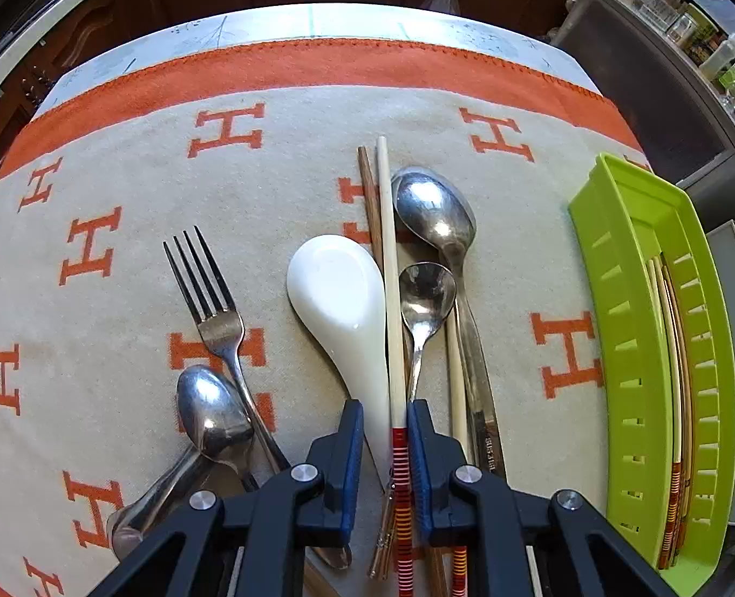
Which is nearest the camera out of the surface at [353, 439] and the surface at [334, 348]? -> the surface at [353, 439]
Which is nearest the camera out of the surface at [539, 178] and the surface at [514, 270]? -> the surface at [514, 270]
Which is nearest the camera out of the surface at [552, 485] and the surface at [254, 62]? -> the surface at [552, 485]
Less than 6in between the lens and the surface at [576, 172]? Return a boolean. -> false
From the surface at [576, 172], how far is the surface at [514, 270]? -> roughly 4.5in
